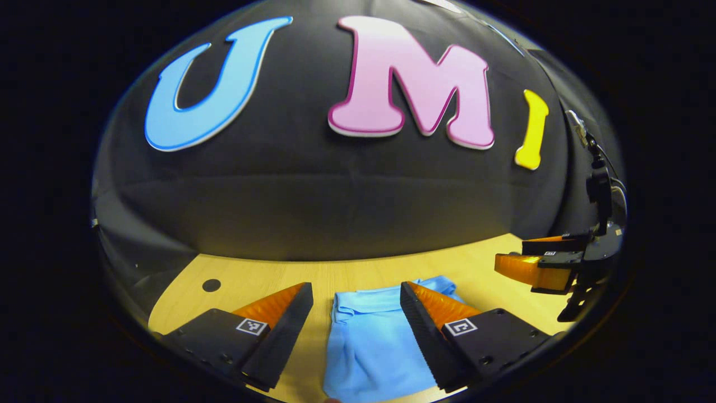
Point (476, 244) is at a depth of 433 millimetres.
Of the pair point (374, 115) and point (502, 225), the one farther out is point (502, 225).
In the real scene, point (502, 225) and point (374, 115) are separated by 519 millimetres, point to point.
Comparing how far point (265, 138) and point (250, 279) are from the camera, the farther is point (250, 279).
The camera sees point (255, 124) at a depth of 208 millimetres.
